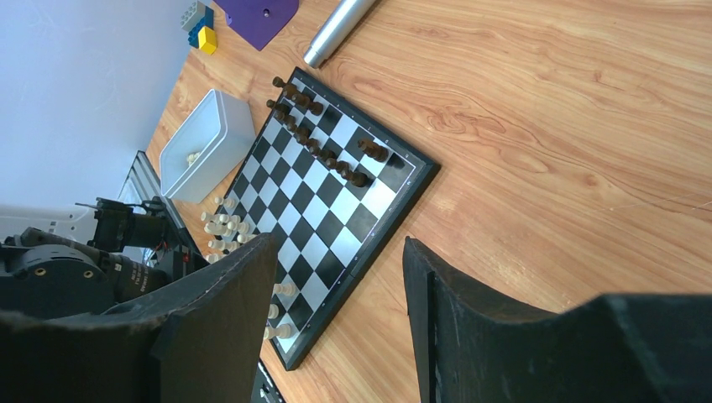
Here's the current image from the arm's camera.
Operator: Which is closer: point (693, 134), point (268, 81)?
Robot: Point (693, 134).
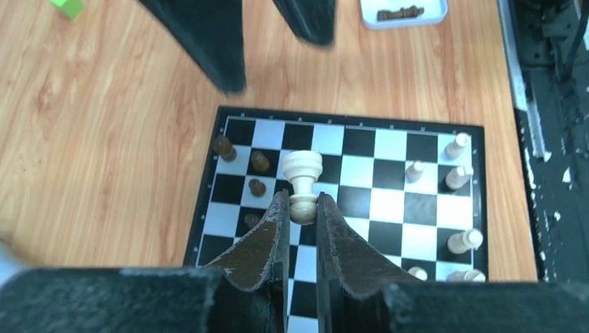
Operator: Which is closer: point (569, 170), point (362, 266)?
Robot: Point (362, 266).
